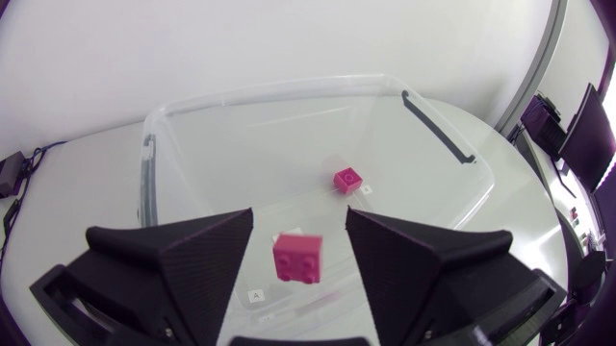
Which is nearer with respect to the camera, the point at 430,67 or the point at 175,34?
the point at 175,34

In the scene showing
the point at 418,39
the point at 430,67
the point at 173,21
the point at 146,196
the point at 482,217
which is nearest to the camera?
the point at 146,196

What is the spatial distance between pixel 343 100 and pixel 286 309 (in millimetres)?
260

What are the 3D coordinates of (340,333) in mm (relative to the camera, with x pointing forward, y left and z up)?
(194, -49, -210)

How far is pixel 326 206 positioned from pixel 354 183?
5.5 cm

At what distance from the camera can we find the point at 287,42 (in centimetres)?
39.6

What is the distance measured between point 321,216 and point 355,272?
0.09 m

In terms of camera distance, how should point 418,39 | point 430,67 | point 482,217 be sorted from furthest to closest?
point 430,67, point 418,39, point 482,217

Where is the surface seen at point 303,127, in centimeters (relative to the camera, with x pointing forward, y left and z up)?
(25.3, -0.5, 3.4)

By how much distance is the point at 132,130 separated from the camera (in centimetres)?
37.1

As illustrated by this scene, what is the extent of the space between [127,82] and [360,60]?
527mm

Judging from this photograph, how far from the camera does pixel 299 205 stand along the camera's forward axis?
12.26 inches

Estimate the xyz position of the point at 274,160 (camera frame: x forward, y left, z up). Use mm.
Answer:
(264, 29, -5)

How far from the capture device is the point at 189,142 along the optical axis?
19.0 centimetres

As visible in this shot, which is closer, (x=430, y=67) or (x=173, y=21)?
(x=173, y=21)

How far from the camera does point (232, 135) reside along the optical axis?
0.697ft

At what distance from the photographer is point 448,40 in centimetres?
48.5

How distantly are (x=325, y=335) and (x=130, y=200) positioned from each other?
0.34 metres

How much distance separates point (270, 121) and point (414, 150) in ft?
0.60

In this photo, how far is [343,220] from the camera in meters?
0.30

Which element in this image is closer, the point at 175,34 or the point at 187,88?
the point at 175,34

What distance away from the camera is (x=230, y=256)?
7.5cm

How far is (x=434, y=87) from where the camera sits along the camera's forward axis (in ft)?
2.08
